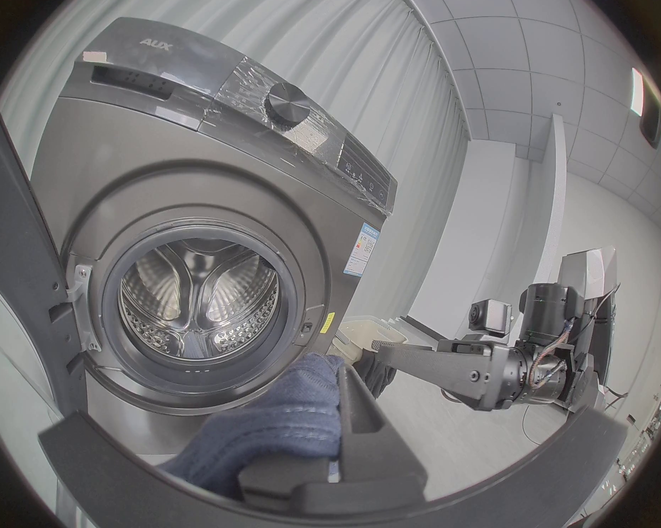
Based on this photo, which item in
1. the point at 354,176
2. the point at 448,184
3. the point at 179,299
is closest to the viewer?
the point at 354,176

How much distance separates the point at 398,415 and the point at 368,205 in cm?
98.5

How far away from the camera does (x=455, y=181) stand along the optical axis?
2.063m

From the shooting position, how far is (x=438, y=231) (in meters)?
2.099

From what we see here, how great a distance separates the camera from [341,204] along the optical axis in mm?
309

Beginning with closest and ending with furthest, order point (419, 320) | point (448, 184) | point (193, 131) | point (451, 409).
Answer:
point (193, 131) → point (451, 409) → point (448, 184) → point (419, 320)

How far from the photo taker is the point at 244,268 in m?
0.552

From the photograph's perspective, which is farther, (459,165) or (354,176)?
(459,165)

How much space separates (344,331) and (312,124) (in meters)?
0.825

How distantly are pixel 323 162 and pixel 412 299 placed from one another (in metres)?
2.413

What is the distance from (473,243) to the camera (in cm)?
198.3

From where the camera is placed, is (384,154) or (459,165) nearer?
(384,154)

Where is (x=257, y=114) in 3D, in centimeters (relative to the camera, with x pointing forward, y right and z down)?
(17.1, -8.6, -17.7)

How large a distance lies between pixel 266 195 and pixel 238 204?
39mm

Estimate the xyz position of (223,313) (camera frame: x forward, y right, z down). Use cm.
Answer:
(54.0, -35.1, 16.3)

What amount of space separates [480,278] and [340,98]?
7.753 ft

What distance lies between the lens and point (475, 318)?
0.150 metres

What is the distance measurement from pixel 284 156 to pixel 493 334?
0.310m

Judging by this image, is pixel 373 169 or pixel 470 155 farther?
pixel 470 155

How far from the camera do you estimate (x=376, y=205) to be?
0.351 meters

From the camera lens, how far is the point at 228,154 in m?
0.179

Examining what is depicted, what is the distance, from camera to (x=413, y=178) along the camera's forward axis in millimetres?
1370

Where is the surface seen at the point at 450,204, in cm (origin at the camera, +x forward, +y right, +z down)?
(214.4, 160.5, -80.3)
